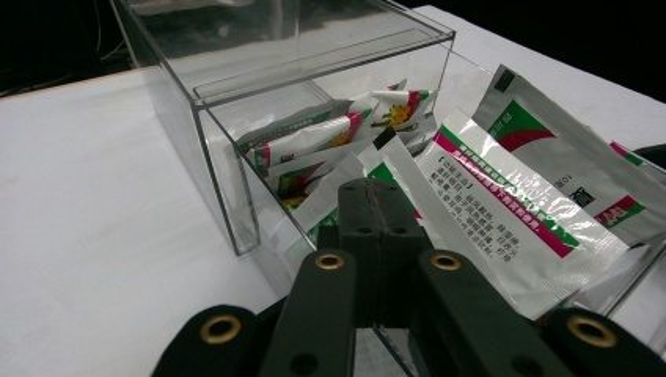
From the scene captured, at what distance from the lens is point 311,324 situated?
5.6 cm

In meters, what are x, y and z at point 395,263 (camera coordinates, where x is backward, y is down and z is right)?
(-0.080, 0.017, 0.015)

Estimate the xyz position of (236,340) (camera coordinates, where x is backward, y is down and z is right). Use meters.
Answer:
(-0.054, 0.024, -0.015)

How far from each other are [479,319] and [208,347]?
0.144 feet

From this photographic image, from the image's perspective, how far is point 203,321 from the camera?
0.057 metres

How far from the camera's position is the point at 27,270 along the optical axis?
20.5 centimetres

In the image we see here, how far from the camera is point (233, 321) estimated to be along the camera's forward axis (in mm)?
58

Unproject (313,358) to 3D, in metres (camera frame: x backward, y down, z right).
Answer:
(-0.050, 0.025, -0.003)

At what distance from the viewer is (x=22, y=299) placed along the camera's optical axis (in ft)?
0.631

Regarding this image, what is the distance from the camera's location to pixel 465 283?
2.59 inches

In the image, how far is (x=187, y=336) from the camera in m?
0.054

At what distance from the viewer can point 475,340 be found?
53 mm

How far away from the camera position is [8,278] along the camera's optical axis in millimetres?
199
